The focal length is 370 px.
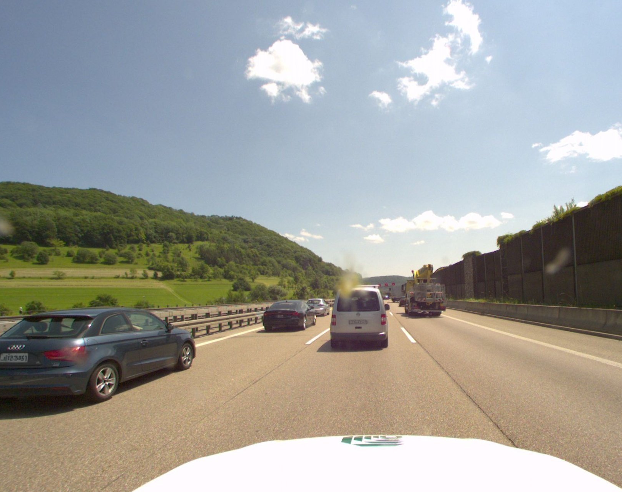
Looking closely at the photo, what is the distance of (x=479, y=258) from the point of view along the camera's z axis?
38285 mm

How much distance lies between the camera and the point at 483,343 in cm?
1071

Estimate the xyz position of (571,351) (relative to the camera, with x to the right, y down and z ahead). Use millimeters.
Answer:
(6750, 2666, 8520)

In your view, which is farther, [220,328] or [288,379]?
[220,328]

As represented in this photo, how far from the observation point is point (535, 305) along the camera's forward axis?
1786 cm

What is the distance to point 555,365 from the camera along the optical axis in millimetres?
7006

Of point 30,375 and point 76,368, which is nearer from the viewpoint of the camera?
point 30,375

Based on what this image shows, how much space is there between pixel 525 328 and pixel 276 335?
10734 mm

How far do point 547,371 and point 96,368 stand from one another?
7.70 metres

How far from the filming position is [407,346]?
1076cm

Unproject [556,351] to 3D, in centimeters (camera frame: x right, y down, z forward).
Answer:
(642, 269, 868)

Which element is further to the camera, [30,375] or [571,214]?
[571,214]

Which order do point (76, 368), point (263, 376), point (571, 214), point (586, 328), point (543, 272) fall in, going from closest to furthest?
point (76, 368)
point (263, 376)
point (586, 328)
point (571, 214)
point (543, 272)

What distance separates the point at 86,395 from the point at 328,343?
7.58m

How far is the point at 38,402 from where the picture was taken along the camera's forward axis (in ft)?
16.9

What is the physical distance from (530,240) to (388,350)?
18.4 metres

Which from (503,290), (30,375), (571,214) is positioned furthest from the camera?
(503,290)

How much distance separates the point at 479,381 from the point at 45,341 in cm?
649

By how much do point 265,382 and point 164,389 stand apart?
1.67 m

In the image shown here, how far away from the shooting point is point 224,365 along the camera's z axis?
28.7ft

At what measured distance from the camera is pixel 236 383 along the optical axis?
262 inches

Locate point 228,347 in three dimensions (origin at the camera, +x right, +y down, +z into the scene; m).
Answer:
(-2.52, 3.19, 12.01)

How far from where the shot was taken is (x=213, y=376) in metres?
7.35
